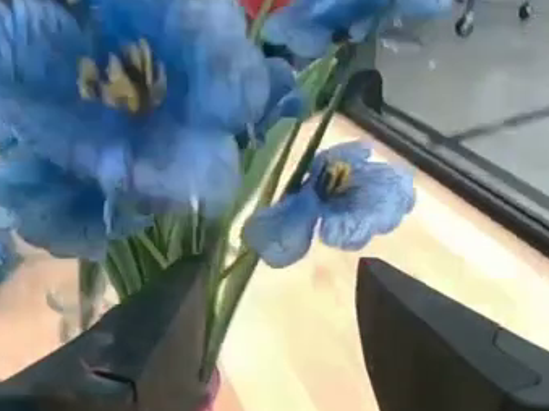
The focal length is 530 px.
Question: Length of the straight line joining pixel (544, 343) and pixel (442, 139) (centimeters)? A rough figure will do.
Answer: Estimated: 217 centimeters.

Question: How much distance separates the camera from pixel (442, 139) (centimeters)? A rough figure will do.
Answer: It's roughly 245 centimeters from the lens.

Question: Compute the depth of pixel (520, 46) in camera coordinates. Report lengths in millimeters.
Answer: Roughly 3365 millimeters from the viewpoint.

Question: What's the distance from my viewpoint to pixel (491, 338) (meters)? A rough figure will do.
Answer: Somewhere near 0.07 meters.

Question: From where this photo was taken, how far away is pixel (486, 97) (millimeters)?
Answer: About 2757 millimeters from the camera.

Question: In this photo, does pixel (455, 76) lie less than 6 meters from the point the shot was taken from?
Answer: yep

